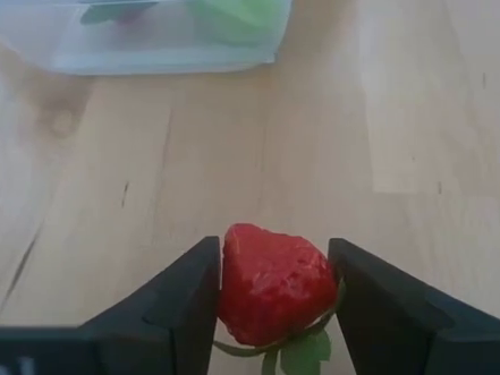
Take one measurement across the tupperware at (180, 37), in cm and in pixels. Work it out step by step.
Physical span ≈ 13.6 cm
Edges: (0, 37), (282, 37)
Span in pixels = 282 - 0 = 282 px
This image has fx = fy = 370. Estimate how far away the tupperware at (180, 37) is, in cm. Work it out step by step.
Depth = focal length · physical span / span in pixels = 370 · 13.6 / 282 = 17.8 cm
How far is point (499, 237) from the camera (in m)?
0.143
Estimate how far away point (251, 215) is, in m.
0.159
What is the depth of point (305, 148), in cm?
17.3
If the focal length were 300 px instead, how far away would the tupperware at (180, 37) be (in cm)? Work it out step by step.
Depth = focal length · physical span / span in pixels = 300 · 13.6 / 282 = 14.5 cm
